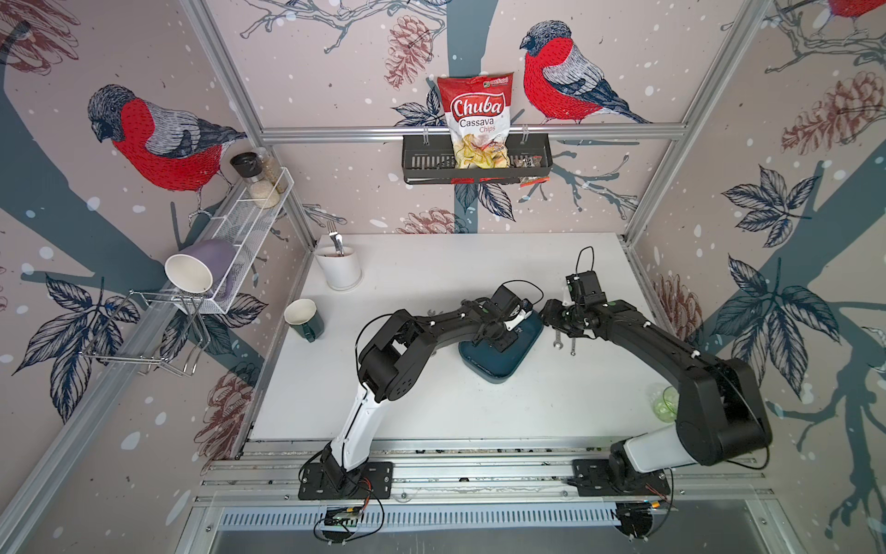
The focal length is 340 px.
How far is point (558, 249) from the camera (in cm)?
121.8
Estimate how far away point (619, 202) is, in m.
1.196
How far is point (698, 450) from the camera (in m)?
0.455
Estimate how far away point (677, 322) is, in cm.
103.4
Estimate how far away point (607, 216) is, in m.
1.236
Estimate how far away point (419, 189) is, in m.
1.140
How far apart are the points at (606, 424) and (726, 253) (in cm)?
52.0
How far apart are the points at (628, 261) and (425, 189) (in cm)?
76.0
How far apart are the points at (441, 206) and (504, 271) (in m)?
0.320
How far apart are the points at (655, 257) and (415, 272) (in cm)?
81.5
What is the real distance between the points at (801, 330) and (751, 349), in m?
0.125
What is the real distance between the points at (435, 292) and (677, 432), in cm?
73.9
